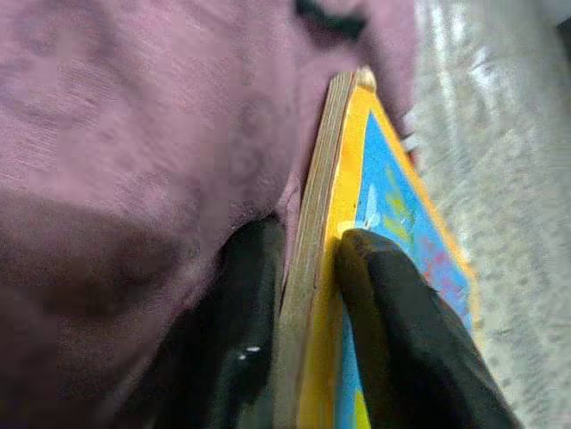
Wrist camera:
the spot at (x=160, y=104) camera range (millimetres): 61
the spot at (x=337, y=321) depth (from camera) (millimetres): 99
more distant: the spot at (x=476, y=273) or the spot at (x=203, y=261): spot at (x=476, y=273)
real distance the spot at (x=203, y=261) to the spot at (x=337, y=321) (millimetres): 45
the spot at (x=360, y=173) camera depth (millimetres): 134
range the spot at (x=476, y=273) to the spot at (x=360, y=173) (millimetres): 153
the spot at (x=257, y=180) depth (millimetres): 89
